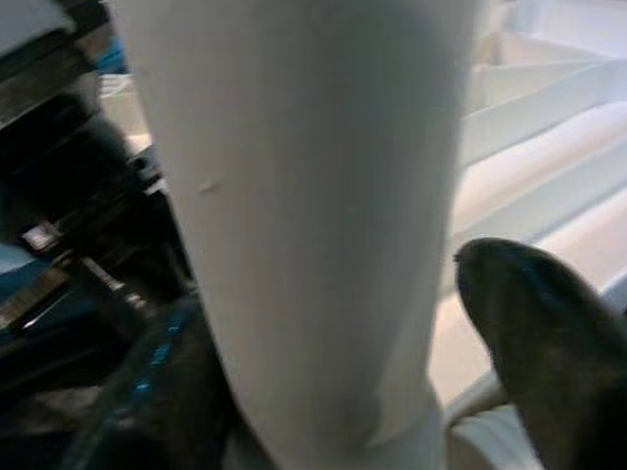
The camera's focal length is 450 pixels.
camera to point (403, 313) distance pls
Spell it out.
Seven centimetres.
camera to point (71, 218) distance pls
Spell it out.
Thirteen centimetres.
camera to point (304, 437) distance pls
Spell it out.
Seven centimetres.
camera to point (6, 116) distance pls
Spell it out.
Ten centimetres.
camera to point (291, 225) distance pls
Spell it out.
Five centimetres.
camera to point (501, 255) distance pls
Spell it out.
Eight centimetres.
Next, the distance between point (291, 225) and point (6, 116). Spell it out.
Nine centimetres.
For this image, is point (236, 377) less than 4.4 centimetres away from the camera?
No.
